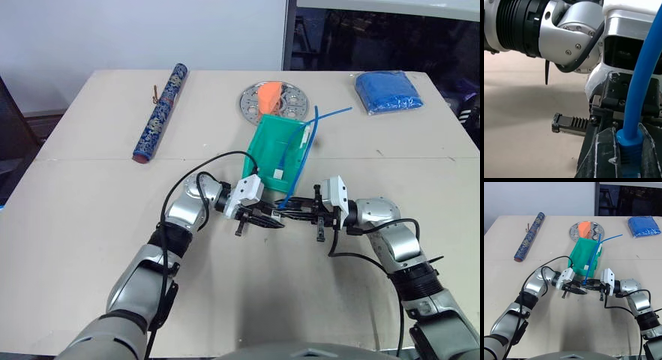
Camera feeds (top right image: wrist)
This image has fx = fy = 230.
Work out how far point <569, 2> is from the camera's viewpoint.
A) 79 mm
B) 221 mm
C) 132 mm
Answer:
B)
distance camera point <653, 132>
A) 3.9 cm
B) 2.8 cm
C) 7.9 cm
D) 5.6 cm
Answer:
C)
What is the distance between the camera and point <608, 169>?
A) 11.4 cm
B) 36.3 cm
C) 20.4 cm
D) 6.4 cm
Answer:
D)
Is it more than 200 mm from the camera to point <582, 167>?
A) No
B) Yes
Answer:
A)
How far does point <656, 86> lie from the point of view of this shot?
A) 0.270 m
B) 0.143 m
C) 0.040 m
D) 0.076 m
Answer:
B)
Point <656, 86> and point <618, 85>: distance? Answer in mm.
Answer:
25 mm.
